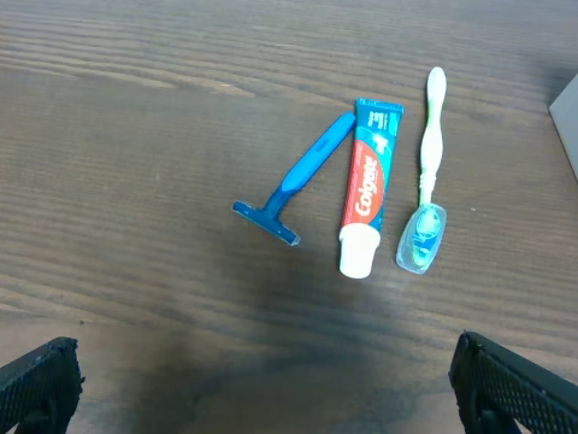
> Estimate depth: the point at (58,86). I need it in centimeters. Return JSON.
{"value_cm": 28}
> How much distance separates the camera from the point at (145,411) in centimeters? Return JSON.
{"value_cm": 17}
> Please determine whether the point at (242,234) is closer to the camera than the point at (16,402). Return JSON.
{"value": false}
